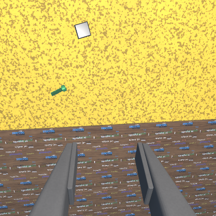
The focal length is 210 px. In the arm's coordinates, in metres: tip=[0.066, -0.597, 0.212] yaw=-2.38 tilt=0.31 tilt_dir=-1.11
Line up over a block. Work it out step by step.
Block: at (82, 30)
Spot straight below the gripper: (82, 73)
Gap right in the image ≈ 0.000 m
Gap up in the image ≈ 0.075 m
Image right, in the arm's axes = (cos(yaw), sin(yaw)) = (cos(-2.38), sin(-2.38)) = (-0.724, -0.690)
Image up, in the arm's axes = (-sin(yaw), cos(yaw)) = (0.690, -0.724)
Move = gap right × image right + gap up × image up = 0.000 × (-0.724, -0.690) + 0.075 × (0.690, -0.724) = (0.052, -0.054) m
Goal = tip + move = (0.066, -0.597) + (0.052, -0.054) = (0.118, -0.651) m
Length of the move = √(0.052² + (-0.054)²) = 0.075 m
Lined up to begin with (within 0.02 m)? 0.075 ≥ 0.02, so no
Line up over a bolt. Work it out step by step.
Bolt: at (59, 90)
Spot straight below the gripper: (82, 73)
Gap right in the image ≈ -0.045 m
Gap up in the image ≈ -0.030 m
Image right, in the arm's axes = (cos(yaw), sin(yaw)) = (cos(-2.38), sin(-2.38)) = (-0.724, -0.690)
Image up, in the arm's axes = (-sin(yaw), cos(yaw)) = (0.690, -0.724)
Move = gap right × image right + gap up × image up = -0.045 × (-0.724, -0.690) + (-0.030) × (0.690, -0.724) = (0.012, 0.053) m
Goal = tip + move = (0.066, -0.597) + (0.012, 0.053) = (0.078, -0.544) m
Length of the move = √(0.012² + 0.053²) = 0.054 m
Lined up to begin with (within 0.02 m)? 0.054 ≥ 0.02, so no
